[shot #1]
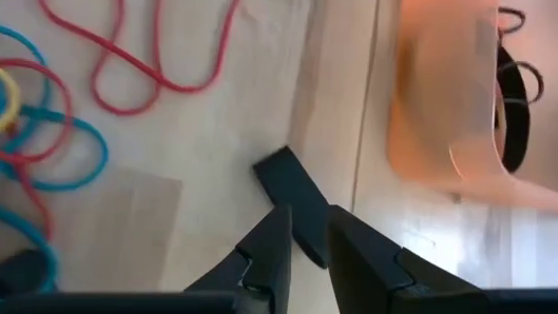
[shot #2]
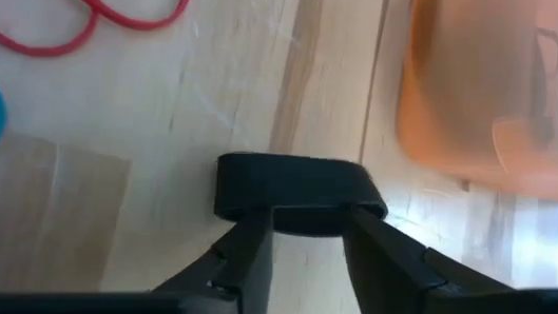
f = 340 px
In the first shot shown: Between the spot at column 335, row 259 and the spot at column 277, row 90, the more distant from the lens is the spot at column 277, row 90.
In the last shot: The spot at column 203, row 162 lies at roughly 11.1 cm from the camera.
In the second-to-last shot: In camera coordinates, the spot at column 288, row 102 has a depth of 17.3 cm.
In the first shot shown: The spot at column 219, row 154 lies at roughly 15.4 cm from the camera.
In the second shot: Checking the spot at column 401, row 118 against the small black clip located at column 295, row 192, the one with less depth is the small black clip located at column 295, row 192.
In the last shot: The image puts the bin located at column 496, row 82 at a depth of 12.1 cm.
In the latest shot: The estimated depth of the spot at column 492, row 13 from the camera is 12.9 cm.
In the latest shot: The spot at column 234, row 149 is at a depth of 11.7 cm.
